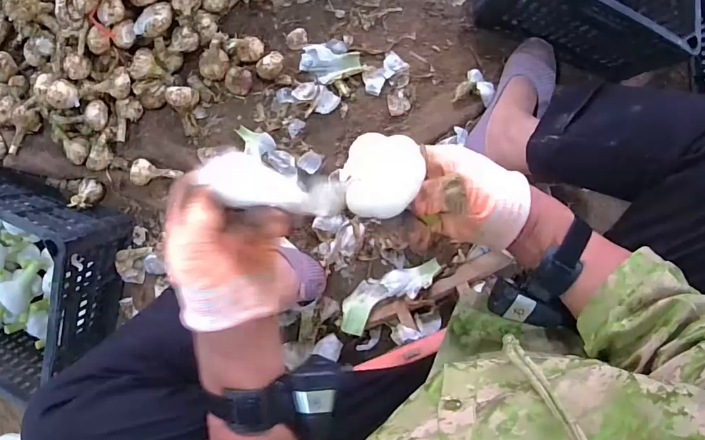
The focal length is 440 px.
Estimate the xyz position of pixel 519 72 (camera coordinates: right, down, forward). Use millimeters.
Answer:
(256, -211, 595)

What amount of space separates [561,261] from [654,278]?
0.275 ft

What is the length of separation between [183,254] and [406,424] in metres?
0.203

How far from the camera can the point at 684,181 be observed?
320 mm

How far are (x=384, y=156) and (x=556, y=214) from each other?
151 mm

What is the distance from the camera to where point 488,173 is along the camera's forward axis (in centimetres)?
32.7

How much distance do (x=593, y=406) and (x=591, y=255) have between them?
149 millimetres

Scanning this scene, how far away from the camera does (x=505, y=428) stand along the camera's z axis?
230 mm

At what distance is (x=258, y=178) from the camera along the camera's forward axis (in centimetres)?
27.9

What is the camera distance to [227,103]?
0.643 metres

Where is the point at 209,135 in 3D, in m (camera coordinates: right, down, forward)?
(-0.222, -0.130, 0.646)

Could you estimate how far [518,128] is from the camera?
0.537 meters

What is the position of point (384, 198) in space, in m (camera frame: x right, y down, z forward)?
(0.022, -0.015, 0.299)

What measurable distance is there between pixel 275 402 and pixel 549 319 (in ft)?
0.808

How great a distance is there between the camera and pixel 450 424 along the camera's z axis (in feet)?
0.830

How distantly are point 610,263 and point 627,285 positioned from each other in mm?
26

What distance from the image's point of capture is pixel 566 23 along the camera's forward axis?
1.744 ft

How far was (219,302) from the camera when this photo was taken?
0.281 metres
